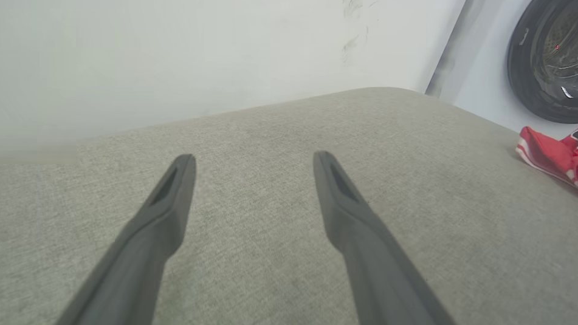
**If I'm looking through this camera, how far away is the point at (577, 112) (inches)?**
30.7

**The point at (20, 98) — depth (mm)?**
329

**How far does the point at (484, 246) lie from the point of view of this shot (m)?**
0.211

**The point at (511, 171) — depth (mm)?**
315

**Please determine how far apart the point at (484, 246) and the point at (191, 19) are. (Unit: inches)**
17.2

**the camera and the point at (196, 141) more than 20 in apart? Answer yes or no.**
no

